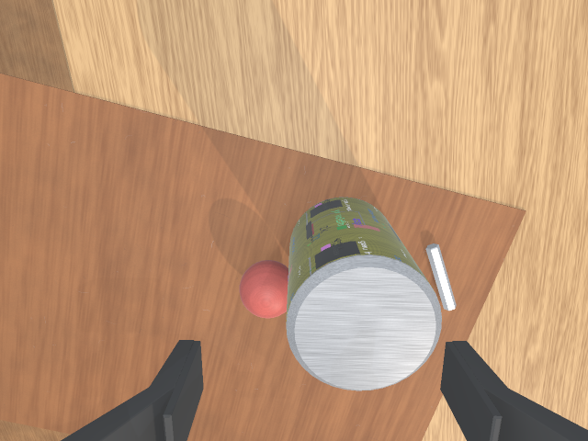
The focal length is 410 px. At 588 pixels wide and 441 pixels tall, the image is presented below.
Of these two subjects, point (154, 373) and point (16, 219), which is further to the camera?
point (154, 373)

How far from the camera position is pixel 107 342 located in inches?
12.79

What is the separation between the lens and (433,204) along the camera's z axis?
288 millimetres

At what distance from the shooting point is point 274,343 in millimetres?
324

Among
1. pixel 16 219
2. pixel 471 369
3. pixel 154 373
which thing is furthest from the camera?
pixel 154 373

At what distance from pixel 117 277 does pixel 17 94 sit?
0.139 meters

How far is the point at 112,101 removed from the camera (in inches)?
10.61

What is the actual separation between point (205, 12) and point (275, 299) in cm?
18.4

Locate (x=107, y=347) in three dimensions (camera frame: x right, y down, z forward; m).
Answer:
(-0.147, 0.100, 0.326)

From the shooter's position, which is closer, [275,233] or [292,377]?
[275,233]

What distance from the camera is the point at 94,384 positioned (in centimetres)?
33.7

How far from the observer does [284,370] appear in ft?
1.089

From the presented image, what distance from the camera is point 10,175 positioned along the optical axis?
0.931ft

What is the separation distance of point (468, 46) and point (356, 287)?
17.5 cm

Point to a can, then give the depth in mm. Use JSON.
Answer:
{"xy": [356, 299], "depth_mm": 188}

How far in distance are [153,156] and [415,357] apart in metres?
0.204

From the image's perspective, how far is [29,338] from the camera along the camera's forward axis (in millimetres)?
324

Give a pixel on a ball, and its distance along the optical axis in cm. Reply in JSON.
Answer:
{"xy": [265, 288], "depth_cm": 26.7}

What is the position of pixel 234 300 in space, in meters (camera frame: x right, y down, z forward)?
(-0.045, 0.061, 0.313)
